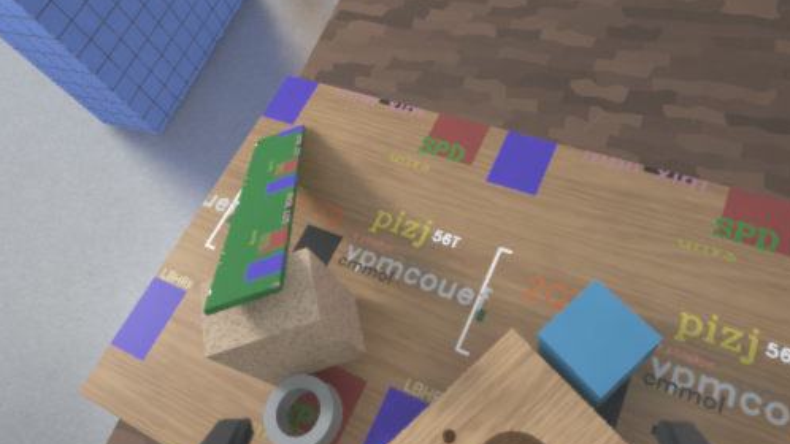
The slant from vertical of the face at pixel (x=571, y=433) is 90 deg.
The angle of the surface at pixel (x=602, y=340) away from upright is 90 deg.
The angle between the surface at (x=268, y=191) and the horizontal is 27 deg.
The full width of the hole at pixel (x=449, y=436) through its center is 8 mm.
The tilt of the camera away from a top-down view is 31 deg.
